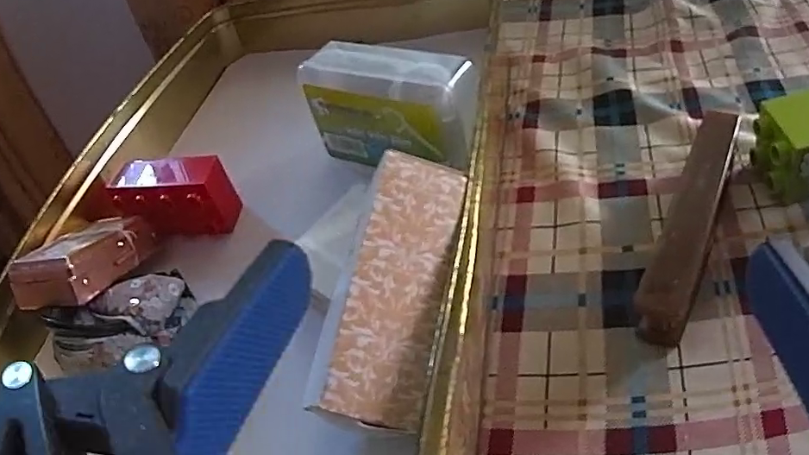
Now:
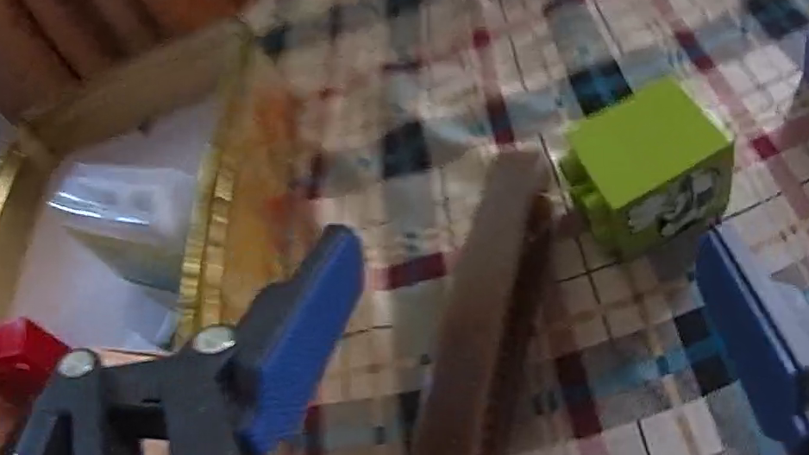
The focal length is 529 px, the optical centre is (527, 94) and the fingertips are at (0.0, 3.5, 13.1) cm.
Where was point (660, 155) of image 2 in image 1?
out of view
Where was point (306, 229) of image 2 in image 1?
[526, 148]
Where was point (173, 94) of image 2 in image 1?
[373, 27]
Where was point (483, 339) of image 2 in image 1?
[701, 228]
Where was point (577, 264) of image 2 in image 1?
[750, 201]
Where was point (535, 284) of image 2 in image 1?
[722, 206]
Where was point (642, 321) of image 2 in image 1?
[794, 244]
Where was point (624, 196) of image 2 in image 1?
[804, 142]
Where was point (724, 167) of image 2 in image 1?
out of view
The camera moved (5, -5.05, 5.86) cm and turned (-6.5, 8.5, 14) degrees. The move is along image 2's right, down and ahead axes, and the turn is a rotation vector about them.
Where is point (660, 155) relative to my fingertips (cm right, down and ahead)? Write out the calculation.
Same point in image 1: out of view, so can't triangulate
Depth by eye ≈ 13.7 cm
Right of the camera = (x − centre x) × depth ÷ focal length = (660 − 527) × 13.7 ÷ 529 = 3.4 cm
Down from the camera = (y − centre y) × depth ÷ focal length = (155 − 94) × 13.7 ÷ 529 = 1.6 cm
From the fingertips = (right, down, depth) − fingertips = (3.4, 1.6, 13.7) − (0.0, 3.5, 13.1) = (3.4, -1.9, 0.6) cm
Between the fingers? maybe
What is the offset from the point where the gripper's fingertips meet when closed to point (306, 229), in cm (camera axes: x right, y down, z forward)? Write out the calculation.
Same point in image 1: (526, 148)
Lens distortion: too large to triangulate
Depth by eye ≈ 18.7 cm
Right of the camera ≈ -8.5 cm
Down from the camera ≈ 5.2 cm
From the fingertips = (right, down, depth) − fingertips = (-8.5, 5.2, 18.7) − (0.0, 3.5, 13.1) = (-8.5, 1.7, 5.6) cm
Between the fingers? no
